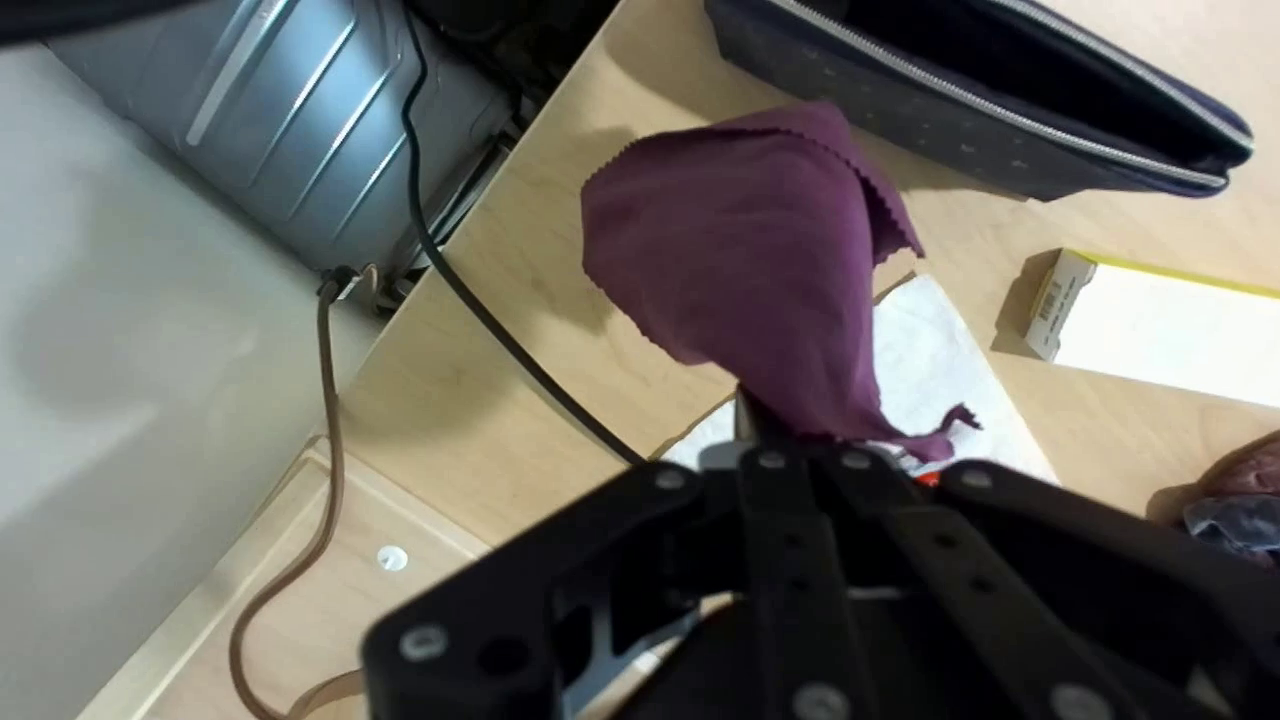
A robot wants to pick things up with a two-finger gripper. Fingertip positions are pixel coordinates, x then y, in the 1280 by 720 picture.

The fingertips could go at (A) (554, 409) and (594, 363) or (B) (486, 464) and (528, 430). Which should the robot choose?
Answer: A

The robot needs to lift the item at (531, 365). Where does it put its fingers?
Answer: [[517, 372], [561, 336]]

